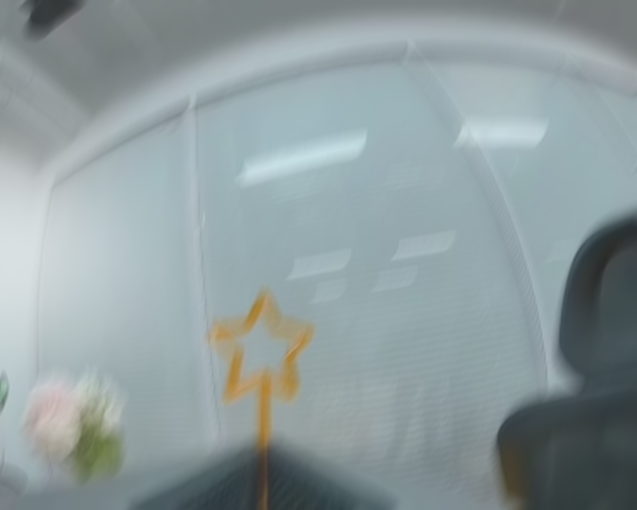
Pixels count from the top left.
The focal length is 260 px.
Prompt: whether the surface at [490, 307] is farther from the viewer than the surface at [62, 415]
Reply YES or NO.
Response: YES

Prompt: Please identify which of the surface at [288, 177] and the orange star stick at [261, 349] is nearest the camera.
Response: orange star stick at [261, 349]

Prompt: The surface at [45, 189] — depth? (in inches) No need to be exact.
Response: 46

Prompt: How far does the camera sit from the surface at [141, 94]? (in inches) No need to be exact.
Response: 51

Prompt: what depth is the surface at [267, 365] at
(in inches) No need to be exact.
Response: 29

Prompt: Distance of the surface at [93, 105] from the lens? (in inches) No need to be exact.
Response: 55

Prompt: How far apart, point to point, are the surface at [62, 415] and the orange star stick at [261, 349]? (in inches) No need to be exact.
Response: 25

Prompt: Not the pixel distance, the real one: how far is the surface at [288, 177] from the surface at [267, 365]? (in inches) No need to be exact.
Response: 27

